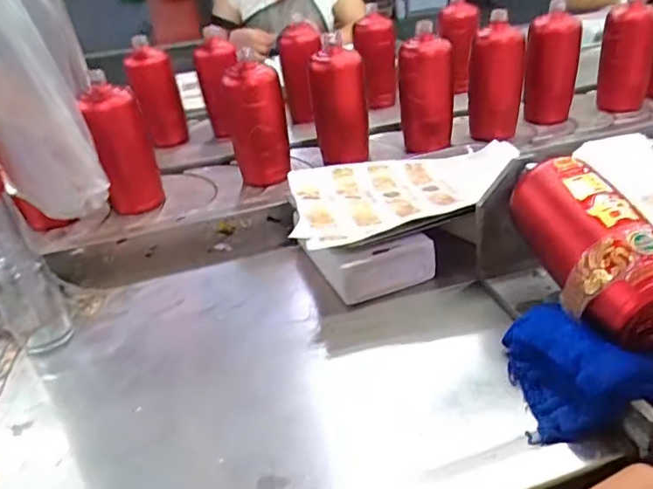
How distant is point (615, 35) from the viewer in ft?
2.883

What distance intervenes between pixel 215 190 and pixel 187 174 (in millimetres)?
86

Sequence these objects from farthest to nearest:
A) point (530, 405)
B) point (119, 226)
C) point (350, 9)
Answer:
point (350, 9), point (119, 226), point (530, 405)

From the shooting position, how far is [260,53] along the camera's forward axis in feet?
5.426

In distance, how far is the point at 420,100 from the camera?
81.3 centimetres

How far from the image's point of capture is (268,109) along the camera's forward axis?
76.7 centimetres

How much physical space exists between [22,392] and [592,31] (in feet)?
5.816

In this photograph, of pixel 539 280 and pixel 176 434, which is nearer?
pixel 176 434

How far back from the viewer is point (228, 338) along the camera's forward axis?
1.787 ft

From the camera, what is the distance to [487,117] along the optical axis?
93.1 cm

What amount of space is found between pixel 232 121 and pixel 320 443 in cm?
51.6

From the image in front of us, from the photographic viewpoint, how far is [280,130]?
0.793 m

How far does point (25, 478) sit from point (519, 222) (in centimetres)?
46.7

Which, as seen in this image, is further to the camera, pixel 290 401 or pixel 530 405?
pixel 290 401

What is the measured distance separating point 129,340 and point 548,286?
429mm

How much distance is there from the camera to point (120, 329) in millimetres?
581

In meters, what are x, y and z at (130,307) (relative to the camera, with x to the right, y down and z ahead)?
(-0.218, 0.071, 0.607)

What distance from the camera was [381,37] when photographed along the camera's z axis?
1082mm

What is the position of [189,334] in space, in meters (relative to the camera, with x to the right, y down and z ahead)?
(-0.140, 0.092, 0.555)

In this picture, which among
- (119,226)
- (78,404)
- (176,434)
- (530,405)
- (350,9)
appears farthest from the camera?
(350,9)

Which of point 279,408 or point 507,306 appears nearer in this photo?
point 279,408

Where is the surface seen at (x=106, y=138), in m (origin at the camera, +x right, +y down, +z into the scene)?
(-0.288, -0.139, 0.715)

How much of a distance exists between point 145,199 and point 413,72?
0.431 metres
